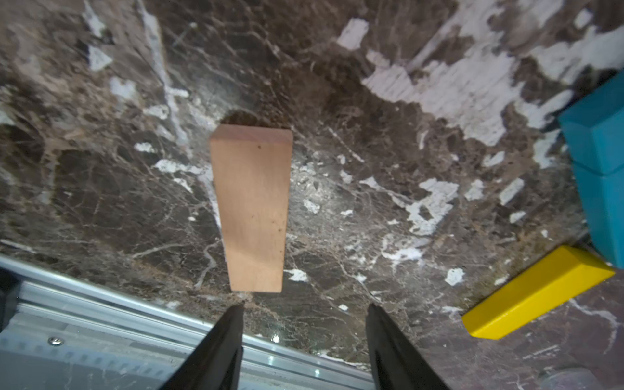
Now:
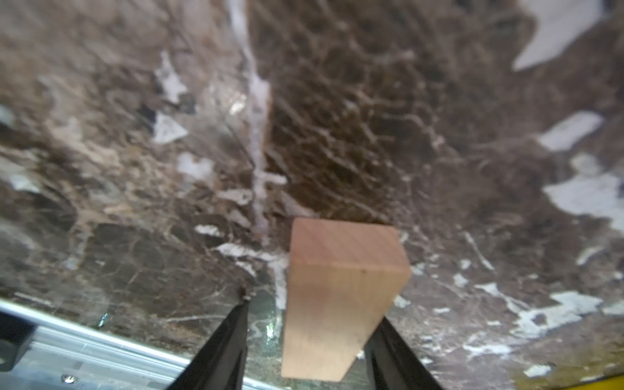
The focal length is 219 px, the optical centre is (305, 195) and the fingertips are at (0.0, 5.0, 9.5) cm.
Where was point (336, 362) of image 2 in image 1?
[270, 264]
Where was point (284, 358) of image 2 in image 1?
[231, 277]
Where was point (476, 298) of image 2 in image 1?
[367, 195]
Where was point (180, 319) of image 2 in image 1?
[144, 253]
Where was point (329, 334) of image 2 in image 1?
[254, 223]
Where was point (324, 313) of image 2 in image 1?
[244, 197]
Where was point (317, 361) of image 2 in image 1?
[256, 270]
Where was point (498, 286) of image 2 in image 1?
[376, 180]
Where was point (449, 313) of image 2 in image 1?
[354, 215]
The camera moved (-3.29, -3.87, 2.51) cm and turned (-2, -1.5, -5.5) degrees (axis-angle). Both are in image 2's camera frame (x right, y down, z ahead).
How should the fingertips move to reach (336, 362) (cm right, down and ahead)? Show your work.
Match in image 1: (270, 264)
Lens distortion: small
Corrected for the turn = (270, 264) rotated by (2, 1.5, 5.5) degrees = (270, 252)
Disparity in y = 252 - 362 = -110 px
Pixels from centre = 252 - 195 = 57 px
Depth = (focal length × move down - pixels from centre × move ahead) / disparity = (219 × (-3.87) - 57 × 2.51) / (-110) = (-847.53 - 143.07) / (-110) = -990.6 / (-110) = 9.0 cm
Right of the camera ≈ 1.3 cm
Down from the camera ≈ 6.5 cm
Offset = (right, down, depth) - fingertips = (1.3, 6.5, 9.0) - (0.0, 5.0, 9.5) = (1.3, 1.5, -0.5) cm
Between the fingers? maybe
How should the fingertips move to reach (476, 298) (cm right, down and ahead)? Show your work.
Match in image 1: (367, 195)
Lens distortion: small
Corrected for the turn = (367, 195) rotated by (2, 1.5, 5.5) degrees = (373, 194)
Disparity in y = 194 - 298 = -104 px
Pixels from centre = 194 - 195 = -1 px
Depth = (focal length × move down - pixels from centre × move ahead) / disparity = (219 × (-3.87) - (-1) × 2.51) / (-104) = (-847.53 - (-2.51)) / (-104) = -845.02 / (-104) = 8.1 cm
Right of the camera ≈ 6.4 cm
Down from the camera ≈ 3.6 cm
Offset = (right, down, depth) - fingertips = (6.4, 3.6, 8.1) - (0.0, 5.0, 9.5) = (6.4, -1.4, -1.4) cm
Between the fingers? no
